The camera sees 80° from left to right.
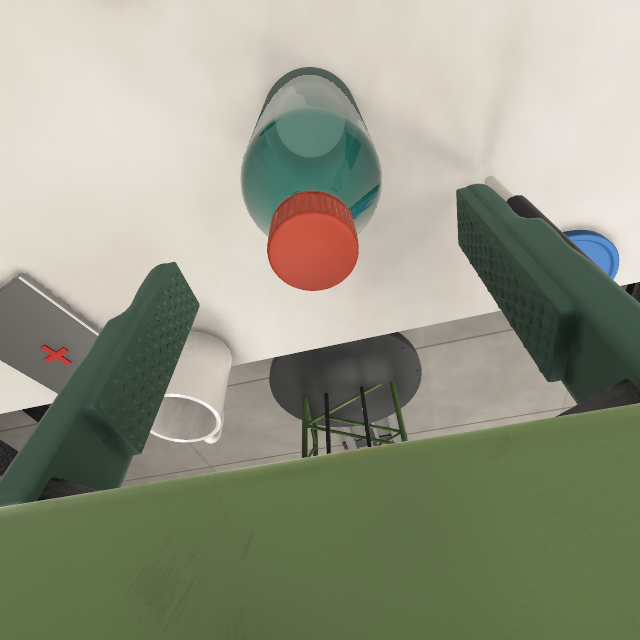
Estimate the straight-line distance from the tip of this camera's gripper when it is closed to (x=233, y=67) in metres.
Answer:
0.180

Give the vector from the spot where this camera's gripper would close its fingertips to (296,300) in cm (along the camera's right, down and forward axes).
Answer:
(-2.1, 0.6, 22.8)

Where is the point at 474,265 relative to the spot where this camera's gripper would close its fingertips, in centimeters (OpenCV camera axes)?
(5.4, 0.7, -1.7)

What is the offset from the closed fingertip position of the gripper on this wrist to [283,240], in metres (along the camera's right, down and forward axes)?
(-0.011, -0.001, -0.017)

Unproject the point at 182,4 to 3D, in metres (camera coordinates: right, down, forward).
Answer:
(-0.081, -0.187, 0.225)

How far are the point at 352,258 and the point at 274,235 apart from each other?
2.8 cm

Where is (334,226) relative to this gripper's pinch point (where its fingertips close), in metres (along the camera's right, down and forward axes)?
(0.006, -0.005, -0.019)

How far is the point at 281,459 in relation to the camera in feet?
6.657

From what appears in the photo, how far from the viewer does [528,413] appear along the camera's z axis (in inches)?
71.27

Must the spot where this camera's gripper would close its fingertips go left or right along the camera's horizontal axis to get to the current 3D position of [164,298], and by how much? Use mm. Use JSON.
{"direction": "left", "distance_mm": 52}

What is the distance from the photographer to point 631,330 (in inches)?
2.61

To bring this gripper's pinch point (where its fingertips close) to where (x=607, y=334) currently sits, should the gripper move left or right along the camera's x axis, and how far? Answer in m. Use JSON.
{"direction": "right", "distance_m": 0.052}

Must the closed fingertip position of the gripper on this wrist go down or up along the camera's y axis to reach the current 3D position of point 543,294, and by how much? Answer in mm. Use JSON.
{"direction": "down", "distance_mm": 20}

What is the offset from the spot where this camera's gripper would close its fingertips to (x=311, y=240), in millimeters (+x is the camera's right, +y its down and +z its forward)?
(-1, -1, -16)

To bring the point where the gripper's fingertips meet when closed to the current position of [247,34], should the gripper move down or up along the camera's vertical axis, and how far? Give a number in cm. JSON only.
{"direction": "up", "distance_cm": 15.1}

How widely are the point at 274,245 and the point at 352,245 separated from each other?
0.087ft

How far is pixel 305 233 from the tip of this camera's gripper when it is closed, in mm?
19

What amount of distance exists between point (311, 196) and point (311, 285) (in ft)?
0.102

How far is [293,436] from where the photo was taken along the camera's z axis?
188.8cm

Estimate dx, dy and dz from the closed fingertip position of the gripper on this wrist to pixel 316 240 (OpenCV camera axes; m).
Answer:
(0.001, -0.001, -0.016)
